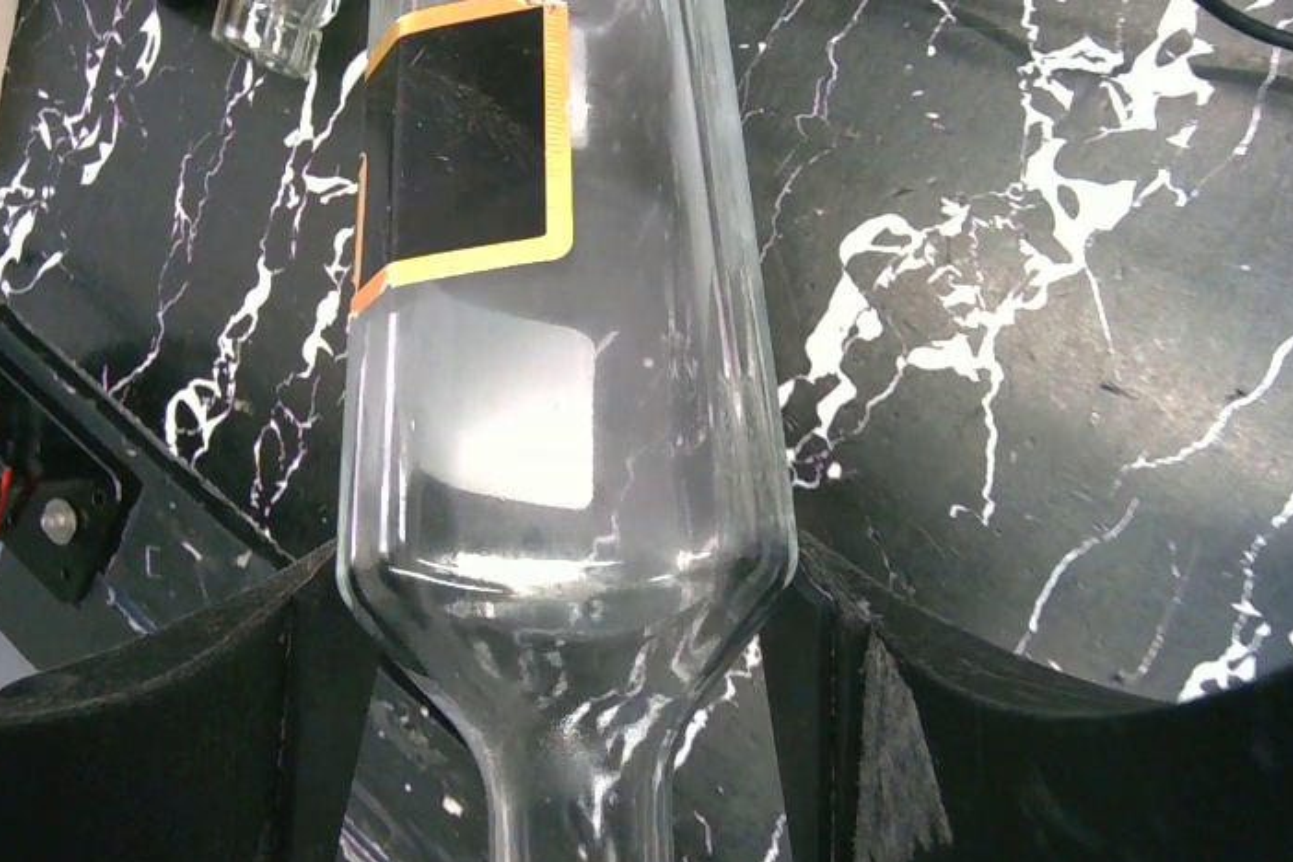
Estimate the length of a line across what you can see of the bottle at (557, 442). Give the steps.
Physical span ≈ 6.4 cm
Endpoints: (345, 442), (781, 442)
Span in pixels = 781 - 345 = 436 px
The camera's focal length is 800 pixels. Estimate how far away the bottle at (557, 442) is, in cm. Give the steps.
Distance from the camera = focal length · physical span / span in pixels = 800 · 6.4 / 436 = 11.7 cm
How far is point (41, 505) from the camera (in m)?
0.354
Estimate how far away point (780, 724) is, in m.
0.123
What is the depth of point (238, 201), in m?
0.308
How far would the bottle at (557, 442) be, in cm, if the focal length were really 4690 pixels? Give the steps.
Distance from the camera = focal length · physical span / span in pixels = 4690 · 6.4 / 436 = 68.8 cm
